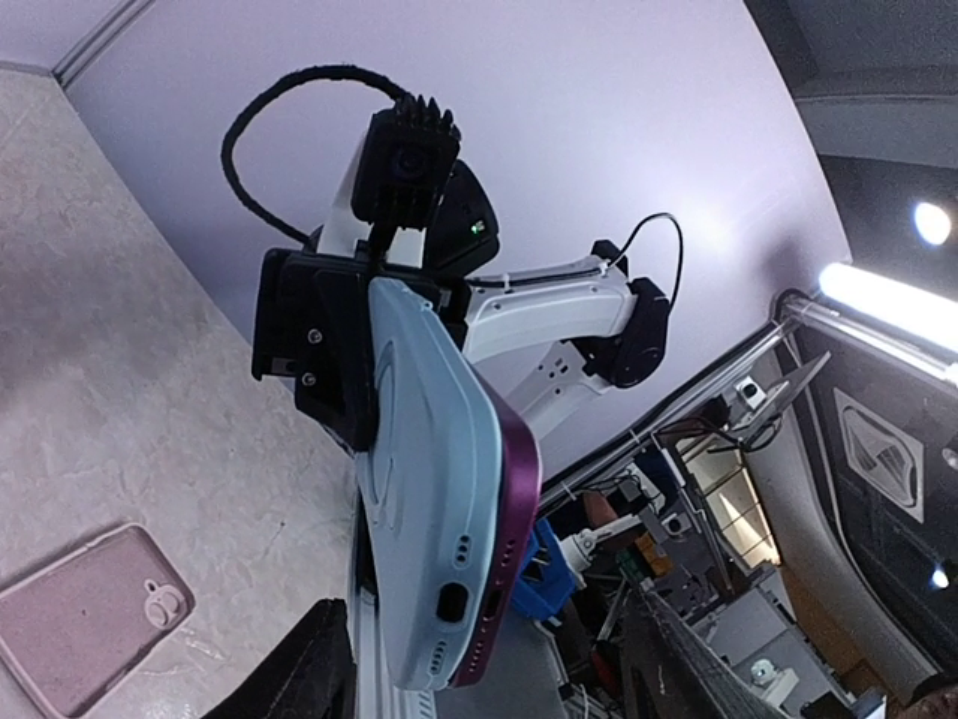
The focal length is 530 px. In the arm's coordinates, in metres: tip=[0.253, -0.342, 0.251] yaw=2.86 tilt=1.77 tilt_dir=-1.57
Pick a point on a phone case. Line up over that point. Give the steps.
Phone case: pixel (92, 614)
Going straight down, the gripper lands at: (471, 631)
Gap right in the image ≈ -0.048 m
Gap up in the image ≈ 0.113 m
Image right, in the arm's axes = (cos(yaw), sin(yaw)) = (cos(2.86), sin(2.86)) = (-0.961, 0.278)
Image up, in the arm's axes = (-sin(yaw), cos(yaw)) = (-0.278, -0.961)
Move = gap right · image right + gap up · image up = -0.048 · (-0.961, 0.278) + 0.113 · (-0.278, -0.961) = (0.015, -0.122) m
Goal = tip + move = (0.253, -0.342) + (0.015, -0.122) = (0.268, -0.464) m
Length of the move = √(0.015² + (-0.122)²) = 0.123 m
Lined up before the move (within 0.02 m)? 0.123 ≥ 0.02, so no
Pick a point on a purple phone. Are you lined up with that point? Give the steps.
Purple phone: pixel (520, 450)
Going straight down, the gripper lands at: (471, 631)
Gap right in the image ≈ -0.024 m (measured in the arm's xy plane; from this camera angle, the point appears right of the landing spot)
Gap up in the image ≈ 0.007 m
Image right, in the arm's axes = (cos(yaw), sin(yaw)) = (cos(2.86), sin(2.86)) = (-0.961, 0.278)
Image up, in the arm's axes = (-sin(yaw), cos(yaw)) = (-0.278, -0.961)
Move = gap right · image right + gap up · image up = -0.024 · (-0.961, 0.278) + 0.007 · (-0.278, -0.961) = (0.021, -0.013) m
Goal = tip + move = (0.253, -0.342) + (0.021, -0.013) = (0.274, -0.355) m
Length of the move = √(0.021² + (-0.013)²) = 0.025 m
Lined up (within 0.02 m)? 0.025 ≥ 0.02, so no
